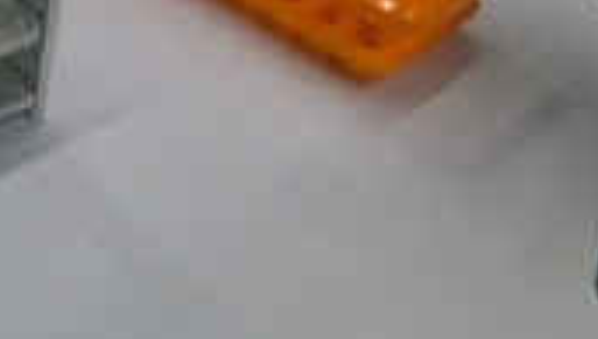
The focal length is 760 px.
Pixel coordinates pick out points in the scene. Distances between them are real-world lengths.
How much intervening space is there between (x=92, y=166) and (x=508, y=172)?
0.19 m

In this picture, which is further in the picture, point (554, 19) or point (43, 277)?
point (554, 19)

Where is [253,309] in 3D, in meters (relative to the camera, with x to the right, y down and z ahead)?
(-0.016, 0.046, 0.254)

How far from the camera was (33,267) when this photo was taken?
0.766ft

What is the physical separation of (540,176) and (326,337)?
157 mm

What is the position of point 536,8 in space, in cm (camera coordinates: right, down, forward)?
(14.8, -10.3, 51.8)

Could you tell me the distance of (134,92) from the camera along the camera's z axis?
1.046ft

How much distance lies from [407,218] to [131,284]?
121mm

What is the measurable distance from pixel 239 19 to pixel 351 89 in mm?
70

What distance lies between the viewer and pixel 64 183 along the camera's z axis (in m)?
0.27

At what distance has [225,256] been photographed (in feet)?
0.87

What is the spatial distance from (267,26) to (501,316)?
0.607 feet

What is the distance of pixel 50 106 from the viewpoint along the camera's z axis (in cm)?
29.5

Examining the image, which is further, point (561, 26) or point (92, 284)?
point (561, 26)

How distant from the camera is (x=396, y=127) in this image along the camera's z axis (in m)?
0.36

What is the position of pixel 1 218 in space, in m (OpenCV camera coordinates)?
(-0.100, 0.017, 0.244)

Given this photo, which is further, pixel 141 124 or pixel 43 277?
pixel 141 124

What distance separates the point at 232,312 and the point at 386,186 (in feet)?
0.34

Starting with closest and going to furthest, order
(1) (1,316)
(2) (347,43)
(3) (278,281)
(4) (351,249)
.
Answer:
1. (1) (1,316)
2. (3) (278,281)
3. (4) (351,249)
4. (2) (347,43)

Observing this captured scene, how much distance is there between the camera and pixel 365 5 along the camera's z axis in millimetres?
348

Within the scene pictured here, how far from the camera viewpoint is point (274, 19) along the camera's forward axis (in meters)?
0.38

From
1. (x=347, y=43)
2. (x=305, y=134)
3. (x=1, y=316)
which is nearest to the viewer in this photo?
(x=1, y=316)

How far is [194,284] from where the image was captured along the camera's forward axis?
0.827 ft
